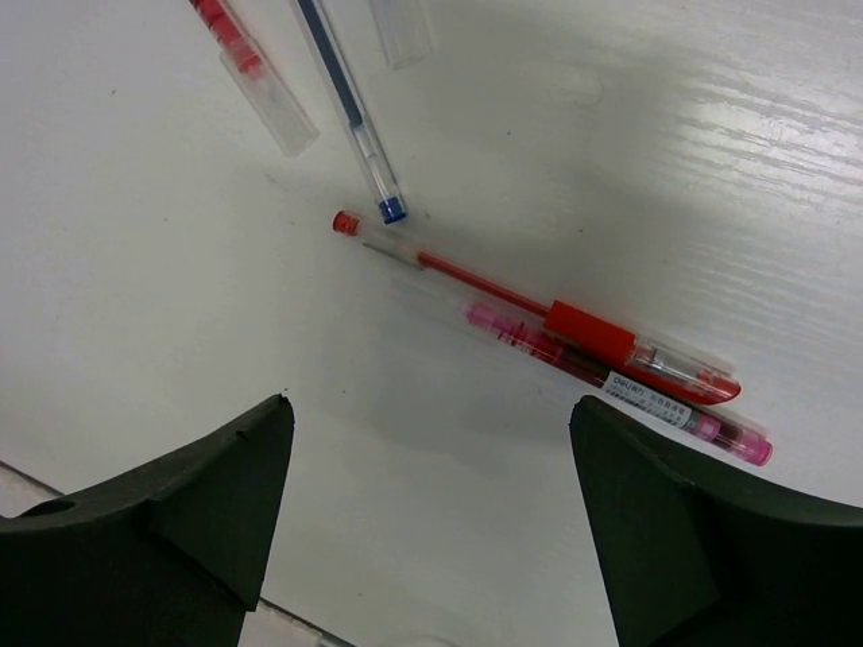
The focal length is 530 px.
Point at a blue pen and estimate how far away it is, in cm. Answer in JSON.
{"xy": [367, 144], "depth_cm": 18.1}
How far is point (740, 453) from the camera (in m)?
0.175
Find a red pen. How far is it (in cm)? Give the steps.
Location: (651, 363)
Opposite edges: (334, 227), (733, 398)
Size in pixels = √((733 − 334)² + (398 − 227)²) = 434 px
Physical size ≈ 14.7 cm
Depth = focal length × physical size ÷ size in pixels = 530 × 14.7 ÷ 434 = 18.0 cm
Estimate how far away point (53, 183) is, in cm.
23.6
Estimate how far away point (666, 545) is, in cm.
8.9
